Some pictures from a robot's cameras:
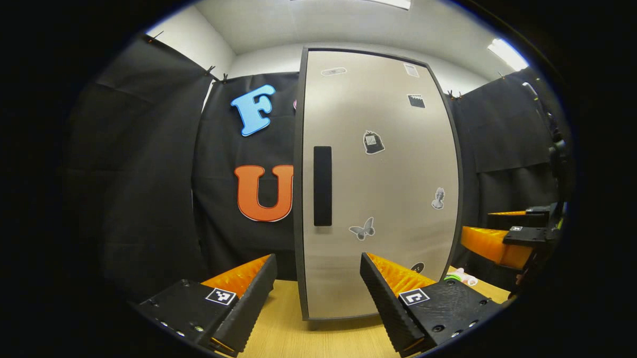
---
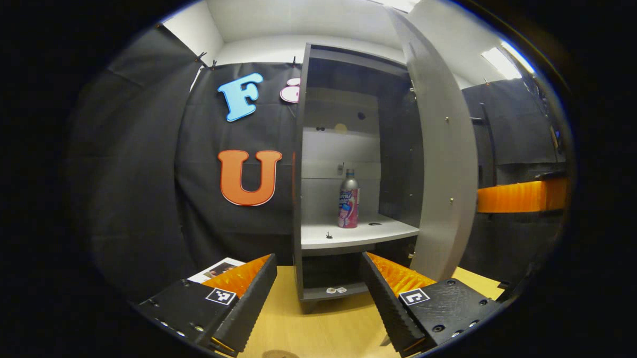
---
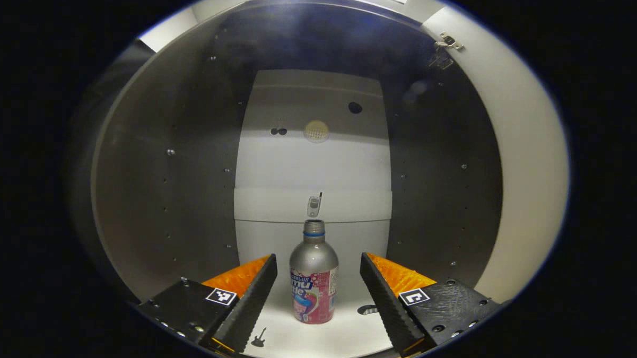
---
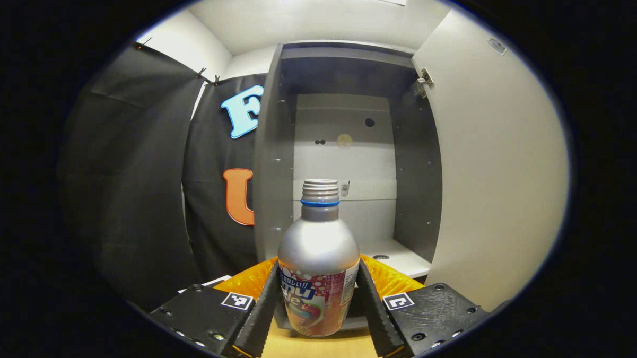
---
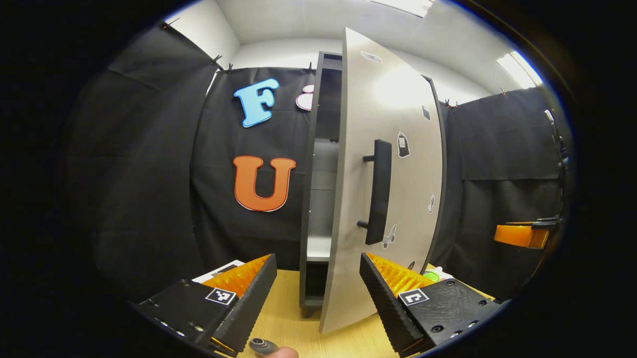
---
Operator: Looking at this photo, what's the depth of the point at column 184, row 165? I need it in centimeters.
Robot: 62.0 cm
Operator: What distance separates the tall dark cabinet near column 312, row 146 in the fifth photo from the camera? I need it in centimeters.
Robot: 34.0 cm
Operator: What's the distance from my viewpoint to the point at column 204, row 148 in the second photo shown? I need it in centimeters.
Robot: 68.3 cm
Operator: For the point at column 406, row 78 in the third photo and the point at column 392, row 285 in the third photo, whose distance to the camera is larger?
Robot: The point at column 406, row 78 in the third photo
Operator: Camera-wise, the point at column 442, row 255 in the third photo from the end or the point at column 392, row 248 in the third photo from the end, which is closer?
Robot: The point at column 442, row 255 in the third photo from the end
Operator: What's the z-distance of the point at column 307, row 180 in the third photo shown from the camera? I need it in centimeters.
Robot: 33.1 cm
